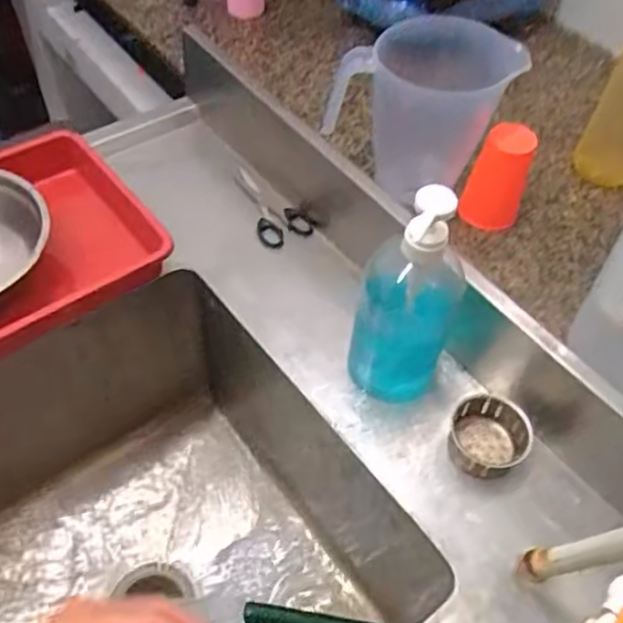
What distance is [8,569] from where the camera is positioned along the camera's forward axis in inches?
32.36

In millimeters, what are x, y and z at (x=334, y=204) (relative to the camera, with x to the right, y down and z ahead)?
(30, -138, 828)

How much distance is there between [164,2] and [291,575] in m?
0.906

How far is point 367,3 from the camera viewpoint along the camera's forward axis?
93.0 cm

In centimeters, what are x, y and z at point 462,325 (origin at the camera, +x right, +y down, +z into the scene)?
(14.0, 1.3, 59.7)

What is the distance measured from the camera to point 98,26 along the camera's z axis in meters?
1.280

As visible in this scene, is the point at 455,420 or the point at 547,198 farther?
the point at 547,198

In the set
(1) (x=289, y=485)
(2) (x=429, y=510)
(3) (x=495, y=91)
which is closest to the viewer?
(2) (x=429, y=510)

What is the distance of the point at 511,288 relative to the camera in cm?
71.8

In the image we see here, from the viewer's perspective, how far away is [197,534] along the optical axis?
0.868 m

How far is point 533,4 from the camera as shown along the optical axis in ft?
3.296

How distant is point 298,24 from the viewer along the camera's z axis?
0.997 metres

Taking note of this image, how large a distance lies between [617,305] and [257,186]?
0.482 meters

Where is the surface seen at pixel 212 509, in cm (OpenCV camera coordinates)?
(-13.8, 27.4, 88.5)

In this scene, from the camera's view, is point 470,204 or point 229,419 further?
point 229,419

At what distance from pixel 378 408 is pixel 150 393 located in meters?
0.370

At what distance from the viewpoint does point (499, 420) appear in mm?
636

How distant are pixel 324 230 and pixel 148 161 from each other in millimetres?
273

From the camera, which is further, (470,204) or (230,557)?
(230,557)

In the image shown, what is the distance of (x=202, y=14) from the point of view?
0.974 m

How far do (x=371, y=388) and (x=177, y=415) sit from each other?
39.5 cm

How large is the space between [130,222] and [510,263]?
440 mm

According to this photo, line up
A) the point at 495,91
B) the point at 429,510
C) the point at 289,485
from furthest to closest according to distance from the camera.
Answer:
the point at 289,485
the point at 495,91
the point at 429,510
